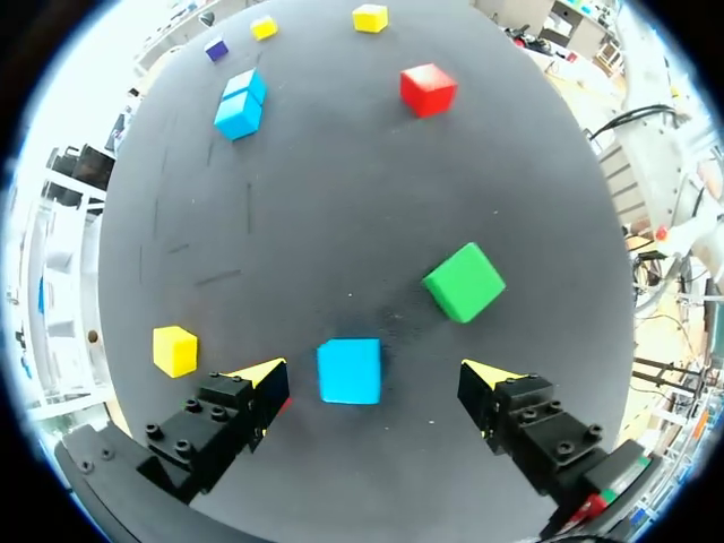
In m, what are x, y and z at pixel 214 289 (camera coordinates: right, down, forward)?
(-0.120, 0.009, 0.151)

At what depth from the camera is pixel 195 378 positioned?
14.9 cm

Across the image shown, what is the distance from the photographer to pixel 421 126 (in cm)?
14.9

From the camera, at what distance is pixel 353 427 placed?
13.6cm

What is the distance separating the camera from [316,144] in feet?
0.50

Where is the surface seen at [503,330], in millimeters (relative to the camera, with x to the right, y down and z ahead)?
(84, 35, 133)

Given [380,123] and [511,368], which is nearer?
[511,368]

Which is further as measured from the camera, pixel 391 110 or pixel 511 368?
pixel 391 110

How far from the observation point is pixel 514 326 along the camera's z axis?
133mm

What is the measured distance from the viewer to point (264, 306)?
0.15m

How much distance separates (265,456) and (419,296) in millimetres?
178

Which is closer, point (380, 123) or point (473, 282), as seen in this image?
point (473, 282)

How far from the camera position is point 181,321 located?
0.15 meters

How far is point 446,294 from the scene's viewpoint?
11.1cm

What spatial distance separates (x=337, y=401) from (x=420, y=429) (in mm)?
65

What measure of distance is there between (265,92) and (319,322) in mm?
222

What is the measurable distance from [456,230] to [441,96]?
10.1cm

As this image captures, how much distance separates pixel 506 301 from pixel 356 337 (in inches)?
3.82

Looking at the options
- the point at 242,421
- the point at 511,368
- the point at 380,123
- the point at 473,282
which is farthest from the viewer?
the point at 380,123

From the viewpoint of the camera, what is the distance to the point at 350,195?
0.15 m

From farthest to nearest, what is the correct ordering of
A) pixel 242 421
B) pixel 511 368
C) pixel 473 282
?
pixel 511 368 → pixel 473 282 → pixel 242 421

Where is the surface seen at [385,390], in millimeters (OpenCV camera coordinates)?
(8, 71, 137)

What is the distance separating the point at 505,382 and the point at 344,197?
0.447ft
